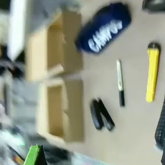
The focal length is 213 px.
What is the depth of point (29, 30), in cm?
183.6
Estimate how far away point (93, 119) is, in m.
0.664
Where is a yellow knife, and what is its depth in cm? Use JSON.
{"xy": [152, 71], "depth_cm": 50.3}
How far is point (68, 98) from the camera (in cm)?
79.0
